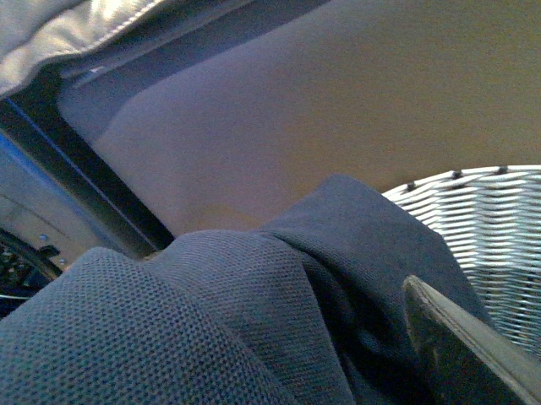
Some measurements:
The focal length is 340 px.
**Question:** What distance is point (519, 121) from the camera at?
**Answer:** About 259 millimetres

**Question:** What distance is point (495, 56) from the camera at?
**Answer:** About 229 millimetres

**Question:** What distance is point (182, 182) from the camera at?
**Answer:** About 319 millimetres

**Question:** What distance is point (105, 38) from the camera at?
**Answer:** About 206 millimetres

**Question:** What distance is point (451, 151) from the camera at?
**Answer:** About 280 millimetres

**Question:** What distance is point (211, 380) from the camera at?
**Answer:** About 61 millimetres

